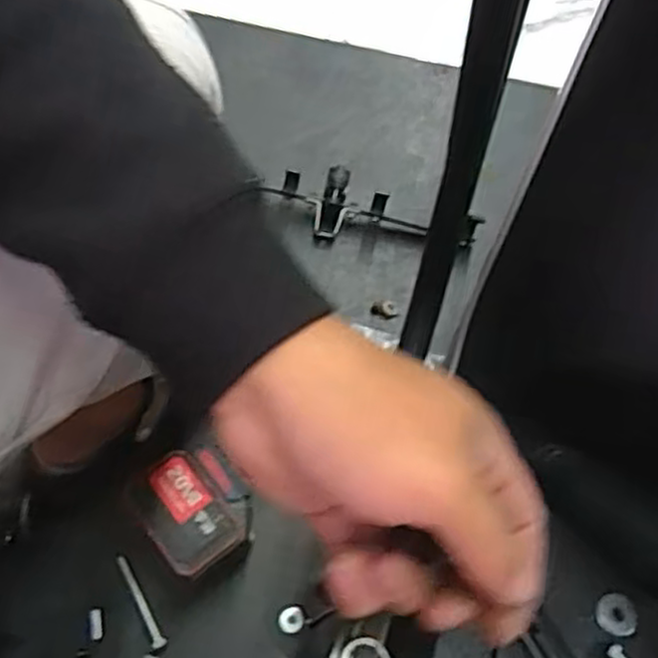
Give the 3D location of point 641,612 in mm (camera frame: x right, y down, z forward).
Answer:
(179, 162, 434)

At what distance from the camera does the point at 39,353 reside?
41.6cm

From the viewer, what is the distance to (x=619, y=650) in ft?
1.353

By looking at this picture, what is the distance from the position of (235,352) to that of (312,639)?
54.6cm

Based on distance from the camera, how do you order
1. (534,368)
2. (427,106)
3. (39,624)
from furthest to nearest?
(427,106)
(39,624)
(534,368)

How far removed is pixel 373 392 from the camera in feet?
0.836

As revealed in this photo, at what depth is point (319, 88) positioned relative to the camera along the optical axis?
101.6cm

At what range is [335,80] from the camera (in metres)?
1.027

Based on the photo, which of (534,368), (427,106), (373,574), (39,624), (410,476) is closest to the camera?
(410,476)

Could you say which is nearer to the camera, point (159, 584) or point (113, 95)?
point (113, 95)

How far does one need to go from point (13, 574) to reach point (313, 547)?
288 millimetres

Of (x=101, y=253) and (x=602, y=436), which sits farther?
(x=602, y=436)

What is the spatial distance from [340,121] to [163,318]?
0.782 m

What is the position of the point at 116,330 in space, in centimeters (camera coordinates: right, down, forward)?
(-8.7, 0.1, 30.0)

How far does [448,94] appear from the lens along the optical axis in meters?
1.020

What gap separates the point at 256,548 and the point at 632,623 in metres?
0.413

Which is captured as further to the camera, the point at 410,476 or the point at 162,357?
the point at 162,357

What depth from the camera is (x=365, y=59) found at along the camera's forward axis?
104.3cm

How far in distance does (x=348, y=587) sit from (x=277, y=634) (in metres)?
0.490

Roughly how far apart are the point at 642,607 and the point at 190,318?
1.080 ft

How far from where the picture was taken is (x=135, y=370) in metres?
0.646

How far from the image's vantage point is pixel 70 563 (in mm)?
720

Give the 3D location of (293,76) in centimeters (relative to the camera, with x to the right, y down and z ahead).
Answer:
(-5.0, -35.3, 101.4)
